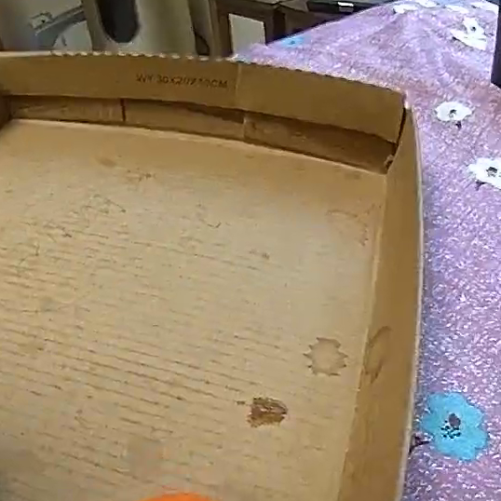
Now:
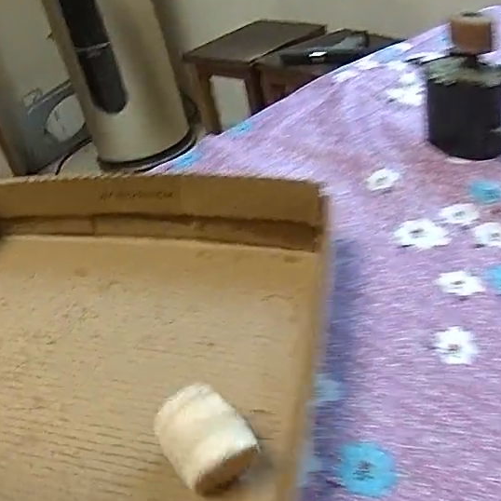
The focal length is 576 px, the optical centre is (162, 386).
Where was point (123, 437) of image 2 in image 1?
[154, 354]
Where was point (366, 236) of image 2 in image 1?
[438, 164]
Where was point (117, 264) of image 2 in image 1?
[150, 157]
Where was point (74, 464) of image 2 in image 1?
[89, 383]
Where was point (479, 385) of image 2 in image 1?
out of view
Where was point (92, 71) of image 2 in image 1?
out of view
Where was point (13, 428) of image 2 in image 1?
[11, 334]
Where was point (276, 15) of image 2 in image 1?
out of view
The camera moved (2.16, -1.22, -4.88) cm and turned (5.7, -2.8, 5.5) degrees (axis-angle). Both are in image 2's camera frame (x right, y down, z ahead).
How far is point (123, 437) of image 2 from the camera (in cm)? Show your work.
In image 1: (154, 354)
Lens distortion: small
Without the rotation = (154, 354) rotated by (-5.7, 2.8, -5.5) degrees = (182, 411)
Disparity in x = 182 - 123 = 59 px
Pixels from centre = 182 - 162 = 20 px
Depth = (focal length * move right - pixels from centre * move ahead) / disparity = (576 * 2.16 - 20 * (-4.88)) / 59 = (1244.16 - (-97.6)) / 59 = 1341.76 / 59 = 22.7 cm
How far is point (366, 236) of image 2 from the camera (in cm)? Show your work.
In image 1: (438, 164)
Lens distortion: too large to triangulate
Estimated depth ~ 28.2 cm
